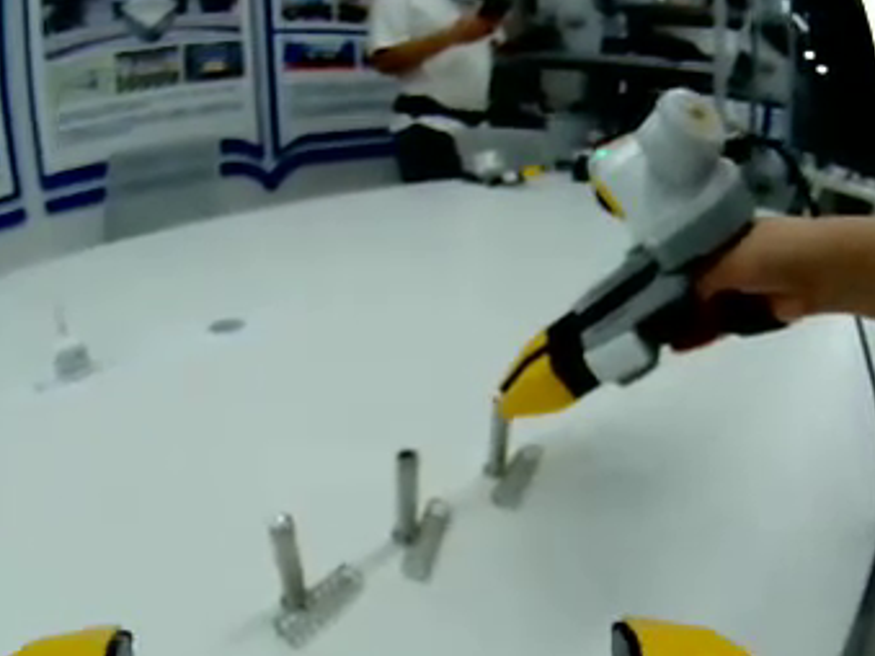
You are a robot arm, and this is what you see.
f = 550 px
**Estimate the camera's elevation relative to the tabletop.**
~22.8 cm

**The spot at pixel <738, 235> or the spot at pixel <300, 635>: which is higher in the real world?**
The spot at pixel <738, 235>

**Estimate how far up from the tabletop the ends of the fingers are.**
~12.1 cm

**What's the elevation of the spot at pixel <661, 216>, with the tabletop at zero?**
~18.1 cm

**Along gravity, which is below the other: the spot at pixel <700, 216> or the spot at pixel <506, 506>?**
The spot at pixel <506, 506>

